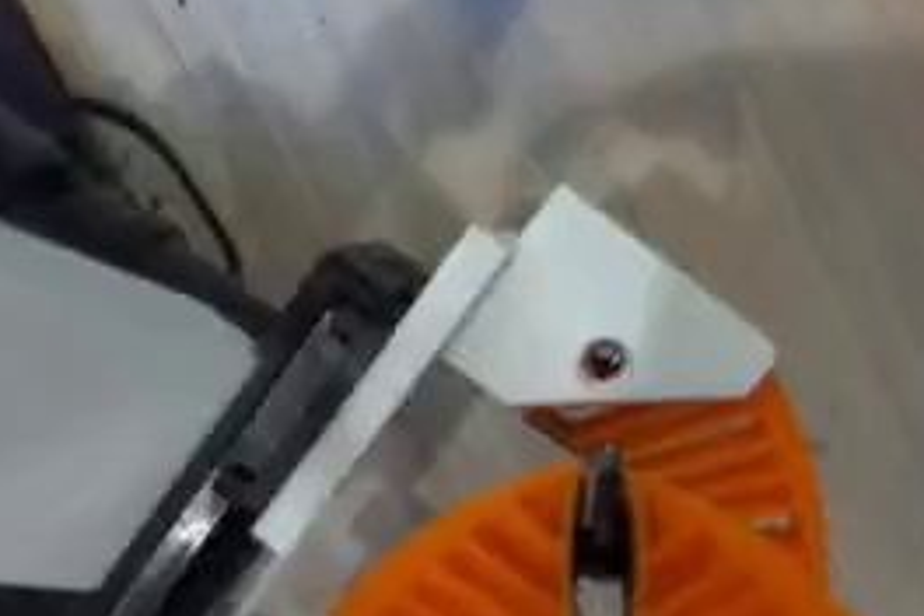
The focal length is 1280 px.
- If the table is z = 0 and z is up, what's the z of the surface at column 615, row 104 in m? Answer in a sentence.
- It's 0.000 meters up.
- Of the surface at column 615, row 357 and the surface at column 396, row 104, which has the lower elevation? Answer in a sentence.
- It's the surface at column 396, row 104.
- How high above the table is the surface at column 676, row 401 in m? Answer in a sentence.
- Its height is 0.171 meters.
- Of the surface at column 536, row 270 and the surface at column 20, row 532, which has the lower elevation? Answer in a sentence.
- It's the surface at column 536, row 270.
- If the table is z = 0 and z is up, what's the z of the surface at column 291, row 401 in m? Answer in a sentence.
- It's 0.197 meters up.
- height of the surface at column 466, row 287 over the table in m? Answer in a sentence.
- Its height is 0.189 meters.
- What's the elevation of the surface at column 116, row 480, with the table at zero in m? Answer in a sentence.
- It's 0.221 meters up.
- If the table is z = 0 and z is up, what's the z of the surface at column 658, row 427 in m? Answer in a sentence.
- Its height is 0.170 meters.
